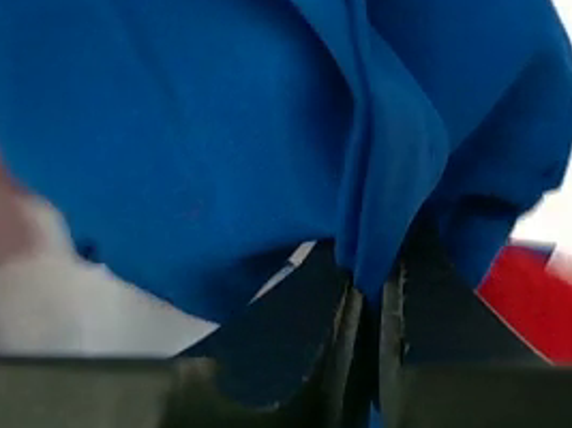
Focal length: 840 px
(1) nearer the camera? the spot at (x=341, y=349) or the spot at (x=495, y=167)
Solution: The spot at (x=341, y=349).
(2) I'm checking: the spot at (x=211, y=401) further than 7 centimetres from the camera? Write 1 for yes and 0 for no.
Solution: 0
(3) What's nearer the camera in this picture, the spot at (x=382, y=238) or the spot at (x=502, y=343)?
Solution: The spot at (x=502, y=343).
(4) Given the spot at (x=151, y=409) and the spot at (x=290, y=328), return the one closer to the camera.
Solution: The spot at (x=151, y=409).
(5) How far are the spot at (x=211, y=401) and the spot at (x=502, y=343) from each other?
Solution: 4.7 centimetres.
